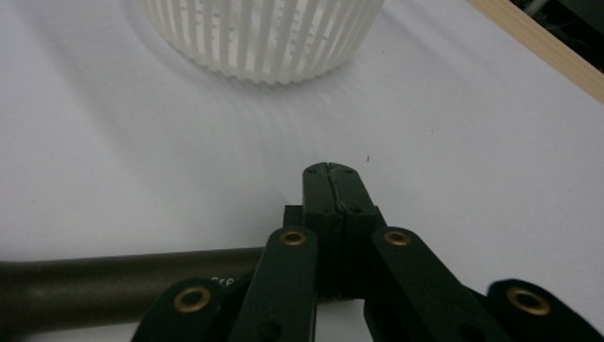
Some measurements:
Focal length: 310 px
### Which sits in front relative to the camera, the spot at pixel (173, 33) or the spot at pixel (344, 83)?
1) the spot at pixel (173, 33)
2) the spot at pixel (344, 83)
1

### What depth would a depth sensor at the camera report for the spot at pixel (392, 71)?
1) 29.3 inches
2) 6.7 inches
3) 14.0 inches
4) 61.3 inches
2

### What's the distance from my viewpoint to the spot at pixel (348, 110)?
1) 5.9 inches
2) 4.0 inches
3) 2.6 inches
1

